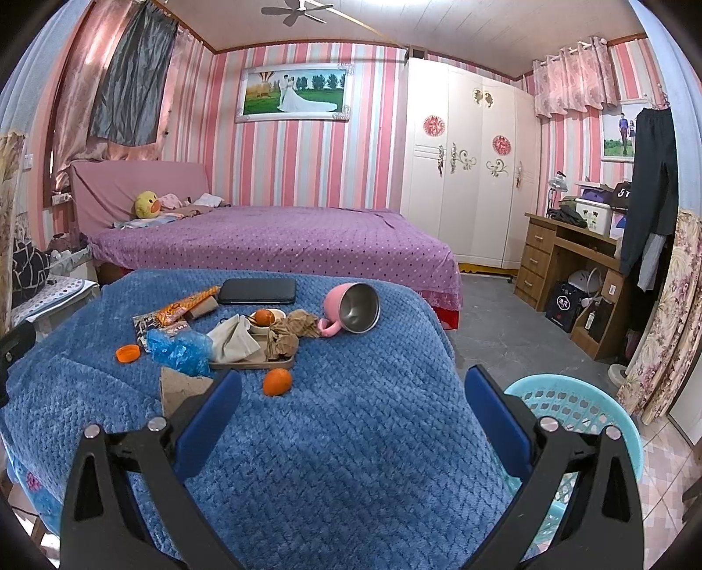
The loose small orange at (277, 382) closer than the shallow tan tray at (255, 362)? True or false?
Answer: True.
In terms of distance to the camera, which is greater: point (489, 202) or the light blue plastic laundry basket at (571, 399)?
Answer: point (489, 202)
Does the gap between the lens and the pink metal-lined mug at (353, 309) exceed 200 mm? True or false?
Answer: True.
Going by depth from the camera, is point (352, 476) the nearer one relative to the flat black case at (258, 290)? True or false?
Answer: True.
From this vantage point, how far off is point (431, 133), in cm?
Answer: 214.2
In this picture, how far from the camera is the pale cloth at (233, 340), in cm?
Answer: 33.2
